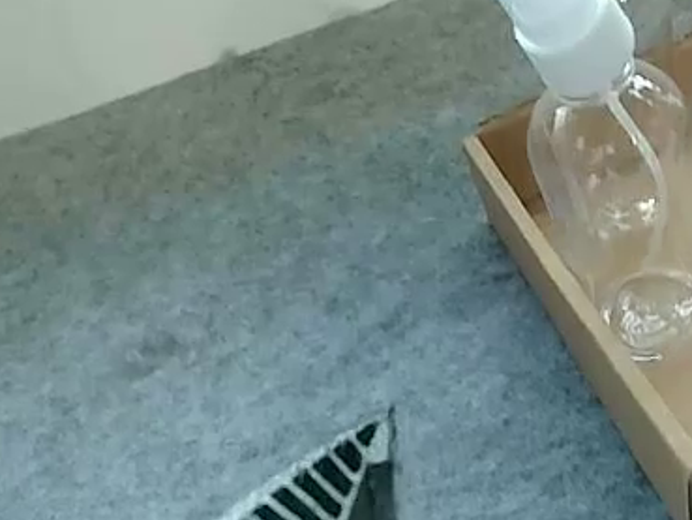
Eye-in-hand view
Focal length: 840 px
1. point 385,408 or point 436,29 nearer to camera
point 385,408
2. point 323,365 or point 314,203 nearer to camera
point 323,365
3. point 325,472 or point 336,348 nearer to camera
point 325,472
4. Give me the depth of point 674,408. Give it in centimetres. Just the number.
24.1
